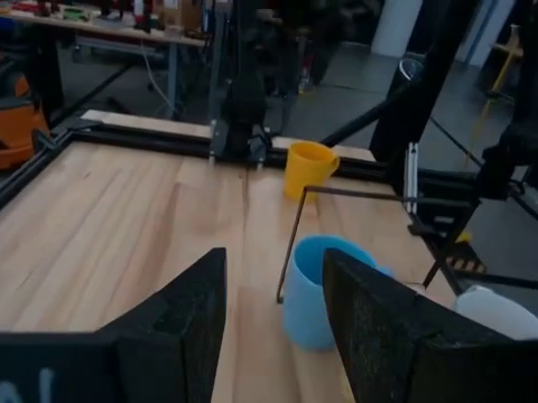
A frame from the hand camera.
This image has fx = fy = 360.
Is the light blue mug found on the right side of the jaws from the camera's view? Reply YES or NO.
YES
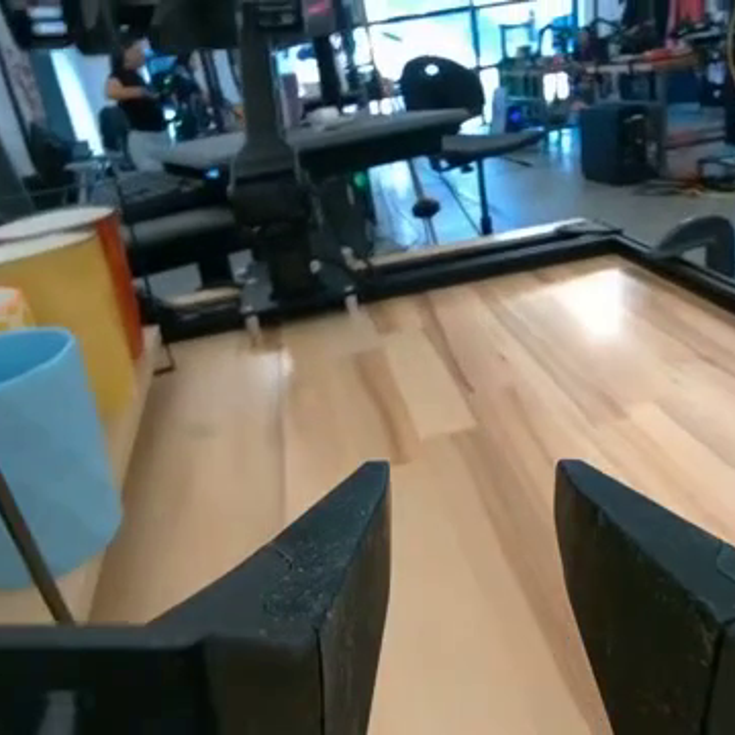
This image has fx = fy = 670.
Is the blue mug @ (x=29, y=380) found on the right side of the jaws from the camera's view? Reply YES or NO.
NO
